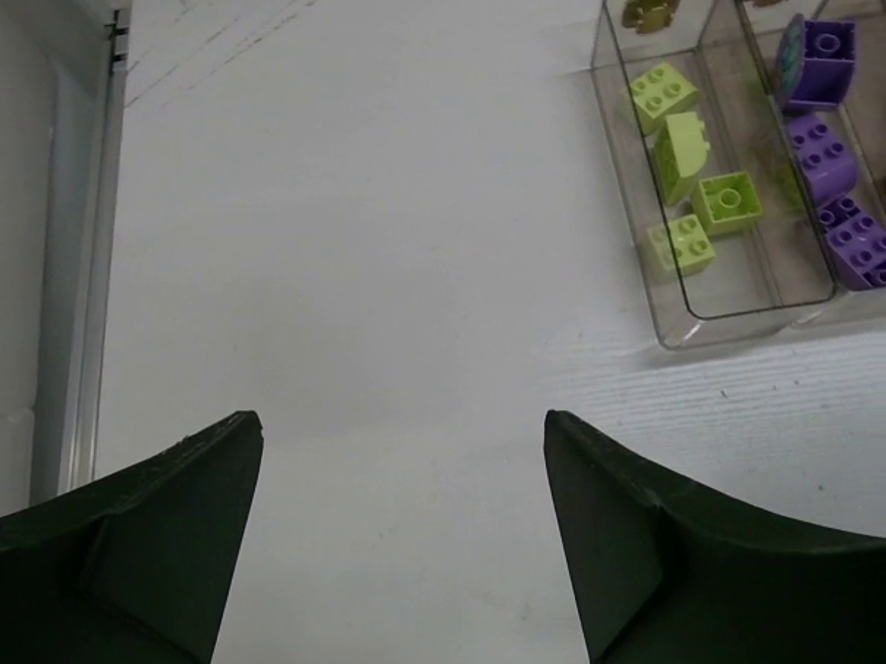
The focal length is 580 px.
<question>Compare the purple bricks at pixel (823,147) and the yellow-green bin at pixel (747,315): which is nearer the fingertips? Answer in JSON.</question>
<answer>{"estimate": "yellow-green bin"}</answer>
